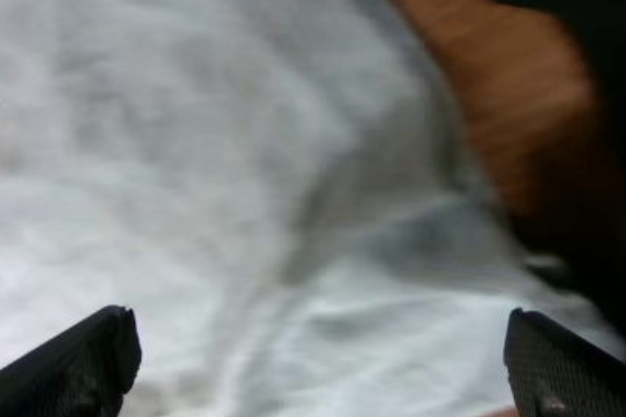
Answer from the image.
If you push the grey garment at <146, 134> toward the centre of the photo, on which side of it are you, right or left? left
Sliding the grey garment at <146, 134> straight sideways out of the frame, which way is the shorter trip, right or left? left
